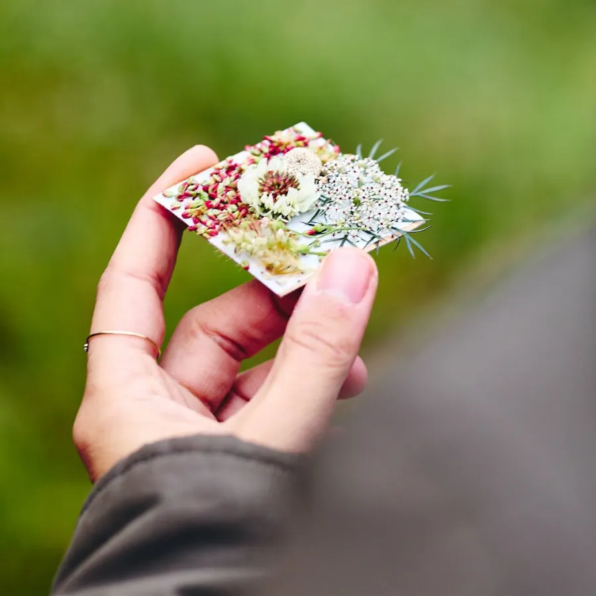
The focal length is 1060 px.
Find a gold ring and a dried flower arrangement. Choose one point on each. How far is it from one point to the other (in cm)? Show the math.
Gold ring: pixel (122, 333), depth ~ 26.6 cm
Dried flower arrangement: pixel (298, 206), depth ~ 27.9 cm
Gap in the image plane ~ 5.5 cm
Depth gap = 27.9 - 26.6 = 1.3 cm
Distance = sqrt(gap in the image plane**2 + depth gap**2) = sqrt(5.5**2 + 1.3**2) = 5.7 cm
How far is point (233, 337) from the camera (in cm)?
29.6
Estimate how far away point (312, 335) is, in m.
0.239
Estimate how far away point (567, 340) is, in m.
0.163
